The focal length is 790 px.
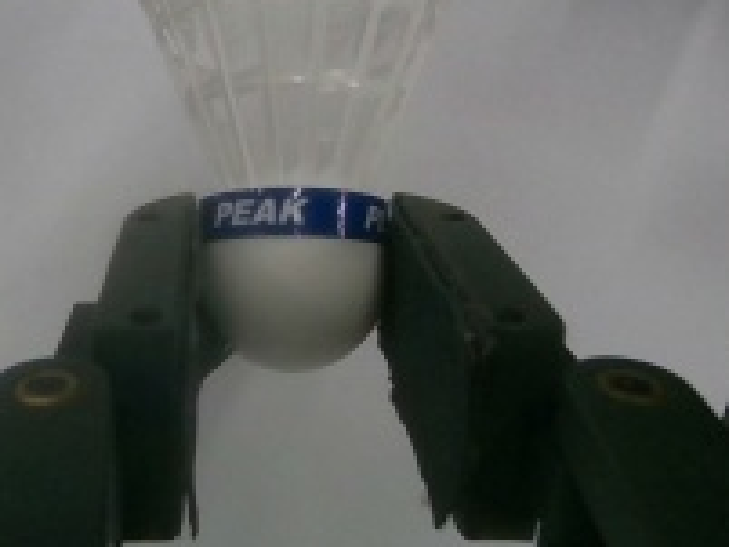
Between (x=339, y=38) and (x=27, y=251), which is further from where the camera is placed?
(x=27, y=251)

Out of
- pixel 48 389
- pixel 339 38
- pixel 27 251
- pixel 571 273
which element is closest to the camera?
pixel 48 389

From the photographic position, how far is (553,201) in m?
0.269

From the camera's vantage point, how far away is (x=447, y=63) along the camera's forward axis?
0.856 feet

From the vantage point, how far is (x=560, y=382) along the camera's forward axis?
0.256 feet

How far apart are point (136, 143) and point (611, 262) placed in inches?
6.25

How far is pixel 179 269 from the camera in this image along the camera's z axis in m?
0.084

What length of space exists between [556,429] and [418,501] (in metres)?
0.155

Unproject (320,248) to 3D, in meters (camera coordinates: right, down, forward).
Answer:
(-0.005, -0.003, 0.094)

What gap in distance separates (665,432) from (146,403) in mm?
45

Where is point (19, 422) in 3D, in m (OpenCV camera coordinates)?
(-0.029, 0.013, 0.063)

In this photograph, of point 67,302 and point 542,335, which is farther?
point 67,302

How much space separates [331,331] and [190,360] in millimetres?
22

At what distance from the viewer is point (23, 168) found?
7.52 inches

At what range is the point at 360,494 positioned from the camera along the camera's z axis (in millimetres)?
218

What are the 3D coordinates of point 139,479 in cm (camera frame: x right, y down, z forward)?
(-2.2, 2.0, 7.6)

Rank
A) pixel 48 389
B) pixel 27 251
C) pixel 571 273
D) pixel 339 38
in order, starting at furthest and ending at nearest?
pixel 571 273 > pixel 27 251 > pixel 339 38 > pixel 48 389

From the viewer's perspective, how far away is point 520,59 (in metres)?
0.275

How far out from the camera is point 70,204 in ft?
0.641

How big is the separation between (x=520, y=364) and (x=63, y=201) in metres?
0.151

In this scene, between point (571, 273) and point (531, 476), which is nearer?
point (531, 476)

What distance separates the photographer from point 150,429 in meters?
0.075
